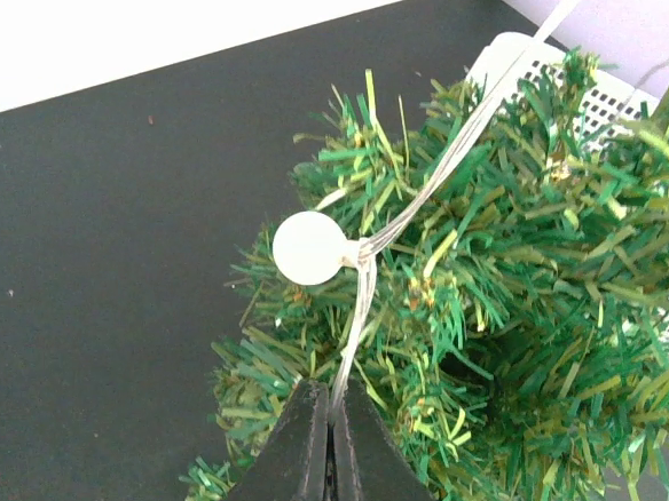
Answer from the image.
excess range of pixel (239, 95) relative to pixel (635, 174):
0.39 metres
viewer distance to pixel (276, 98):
0.51 metres
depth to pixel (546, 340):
0.14 metres
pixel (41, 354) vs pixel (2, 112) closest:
pixel (41, 354)
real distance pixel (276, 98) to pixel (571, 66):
0.42 metres
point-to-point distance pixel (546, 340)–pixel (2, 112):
0.49 metres
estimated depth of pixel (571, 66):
0.13 metres
